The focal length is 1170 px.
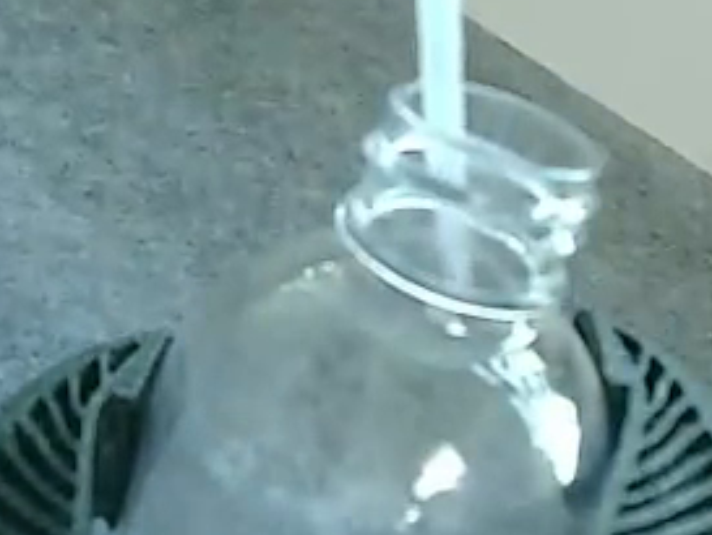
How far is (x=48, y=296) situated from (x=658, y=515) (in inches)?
8.25

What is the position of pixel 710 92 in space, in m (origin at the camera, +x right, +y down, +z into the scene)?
(0.137, -0.067, 0.453)

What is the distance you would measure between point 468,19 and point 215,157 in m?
0.176

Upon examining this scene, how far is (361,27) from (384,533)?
0.363 metres

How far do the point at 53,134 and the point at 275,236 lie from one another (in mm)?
69

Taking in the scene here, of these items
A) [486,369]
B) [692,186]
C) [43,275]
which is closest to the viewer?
[486,369]

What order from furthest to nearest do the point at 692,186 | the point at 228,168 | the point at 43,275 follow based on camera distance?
the point at 692,186
the point at 228,168
the point at 43,275

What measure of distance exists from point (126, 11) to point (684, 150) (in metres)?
0.226

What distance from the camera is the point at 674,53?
0.453 m

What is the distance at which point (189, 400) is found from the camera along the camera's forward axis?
109 millimetres

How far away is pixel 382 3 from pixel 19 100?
7.05 inches

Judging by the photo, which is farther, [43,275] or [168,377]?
[43,275]

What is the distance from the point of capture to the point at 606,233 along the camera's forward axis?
406mm

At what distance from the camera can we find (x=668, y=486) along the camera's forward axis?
101 mm

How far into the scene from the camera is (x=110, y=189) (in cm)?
32.0

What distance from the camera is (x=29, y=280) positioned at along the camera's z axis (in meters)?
0.284

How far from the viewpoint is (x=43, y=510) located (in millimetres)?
96

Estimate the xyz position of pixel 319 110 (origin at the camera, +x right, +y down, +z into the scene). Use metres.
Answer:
(-0.012, -0.052, 0.389)

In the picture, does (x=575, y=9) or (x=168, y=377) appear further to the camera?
(x=575, y=9)

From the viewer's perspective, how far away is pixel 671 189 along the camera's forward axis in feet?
1.460

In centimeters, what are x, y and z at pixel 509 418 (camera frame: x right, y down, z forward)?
(1.2, 1.2, 9.7)

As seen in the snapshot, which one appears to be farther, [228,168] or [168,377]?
[228,168]

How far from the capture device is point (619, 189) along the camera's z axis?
0.430 meters
